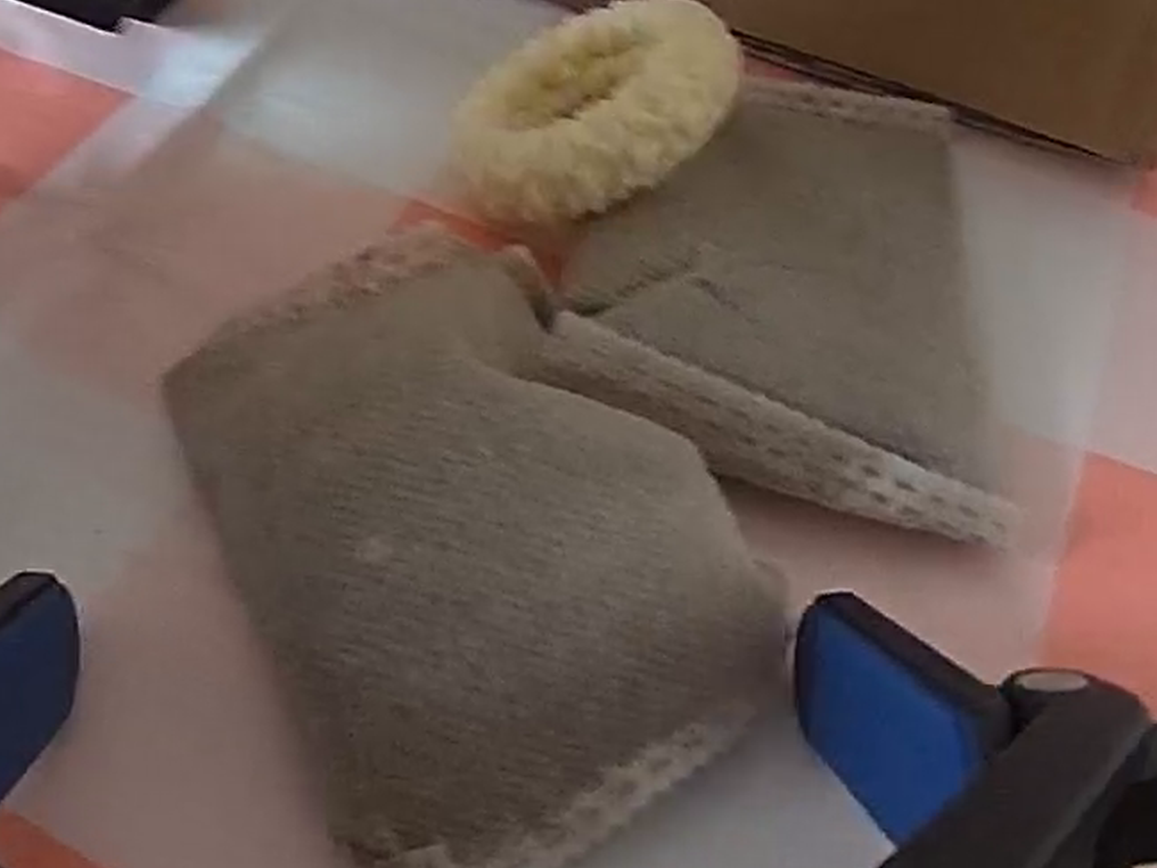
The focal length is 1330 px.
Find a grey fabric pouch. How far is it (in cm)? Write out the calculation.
Pixel: (507, 597)
Edge pixels: (280, 668), (662, 428)
Apparent size = √((662 - 280)² + (668 - 428)²) = 451 px
Actual size ≈ 5.3 cm
Distance = focal length × actual size / apparent size = 1330 × 5.3 / 451 = 15.6 cm
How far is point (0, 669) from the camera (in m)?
0.124
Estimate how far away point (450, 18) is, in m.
0.240
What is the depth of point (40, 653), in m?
0.134
